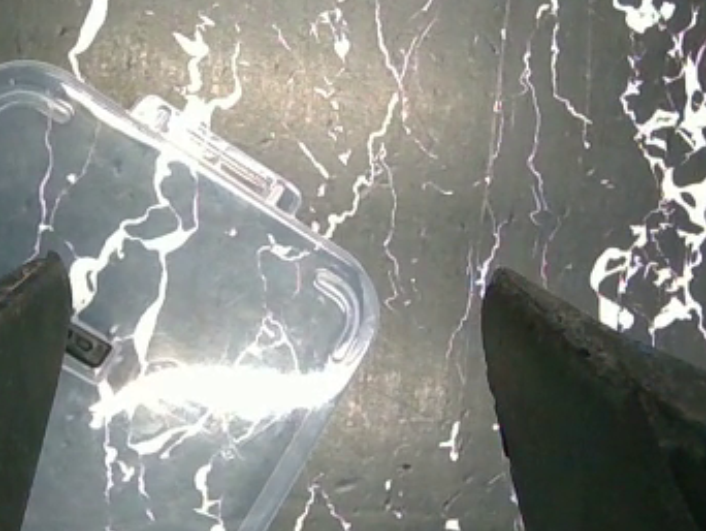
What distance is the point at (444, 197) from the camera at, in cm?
About 33 cm.

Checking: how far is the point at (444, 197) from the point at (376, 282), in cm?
About 4 cm.

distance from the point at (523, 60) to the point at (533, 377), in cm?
About 23 cm.

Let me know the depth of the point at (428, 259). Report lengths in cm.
About 33 cm.

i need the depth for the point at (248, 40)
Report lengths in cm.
About 29 cm.

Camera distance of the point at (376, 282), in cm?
About 32 cm.

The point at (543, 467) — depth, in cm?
About 12 cm.

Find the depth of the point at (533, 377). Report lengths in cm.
About 12 cm.

